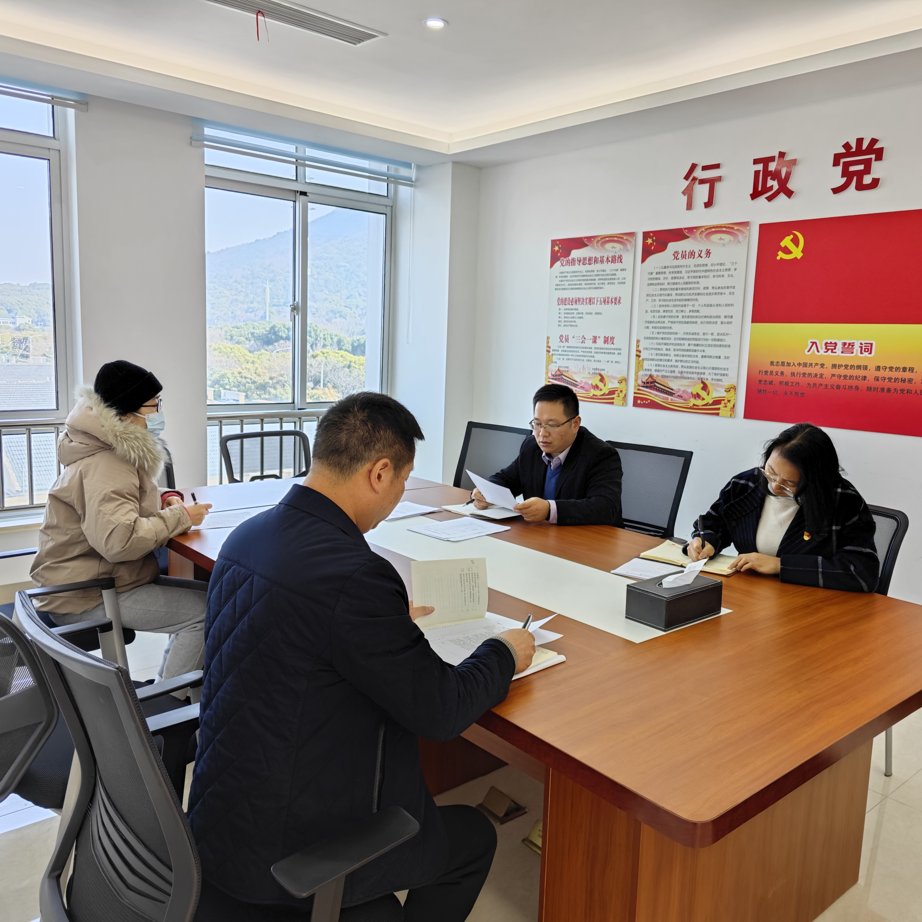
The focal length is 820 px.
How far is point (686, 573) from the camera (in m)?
1.972
